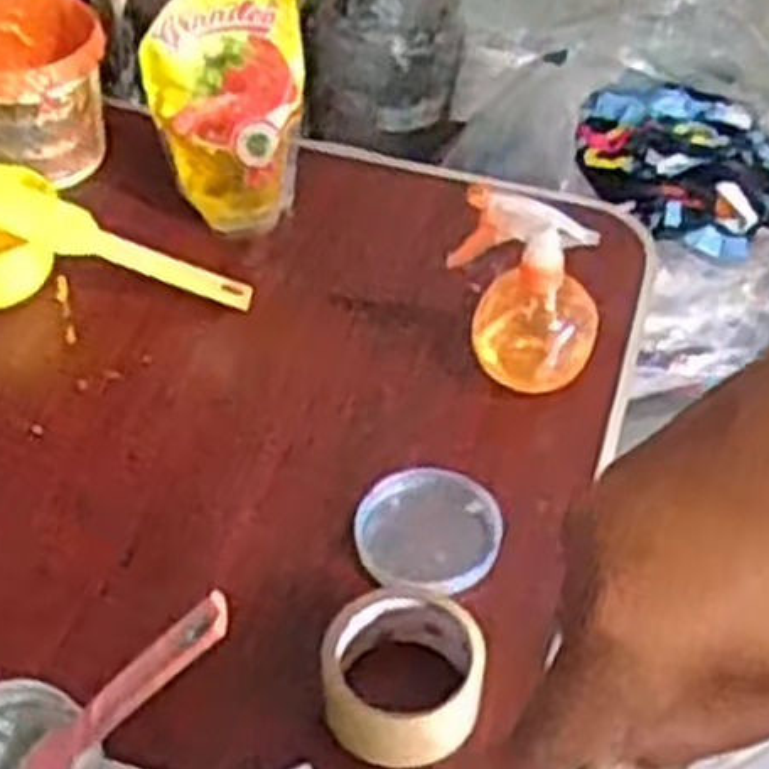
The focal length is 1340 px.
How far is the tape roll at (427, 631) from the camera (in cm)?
77.8
